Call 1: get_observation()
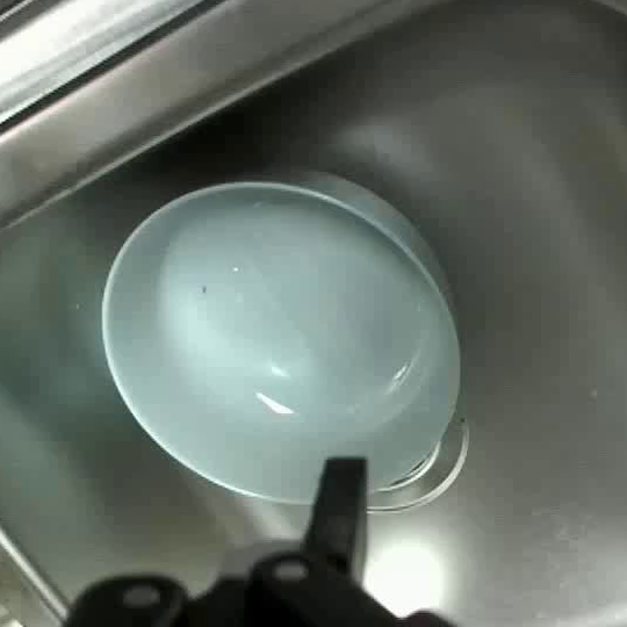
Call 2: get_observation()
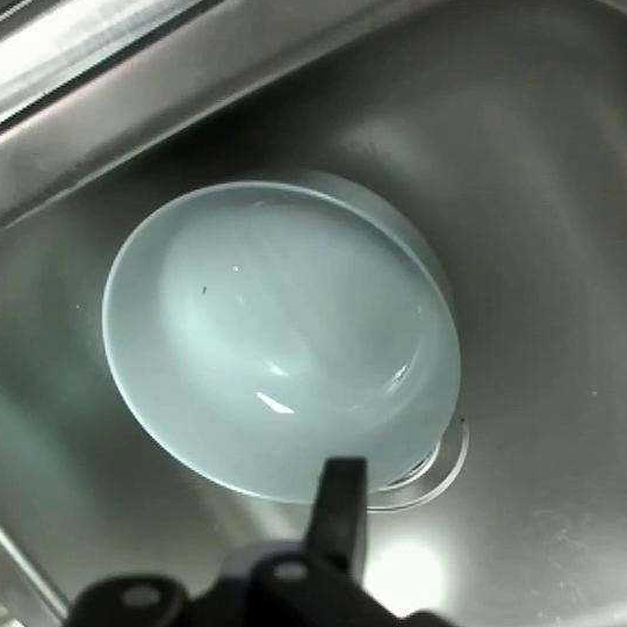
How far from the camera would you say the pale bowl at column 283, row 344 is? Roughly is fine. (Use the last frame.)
About 19 inches.
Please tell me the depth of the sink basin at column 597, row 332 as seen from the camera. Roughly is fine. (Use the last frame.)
About 18 inches.
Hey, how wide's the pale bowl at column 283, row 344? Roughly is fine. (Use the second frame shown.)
About 7 inches.
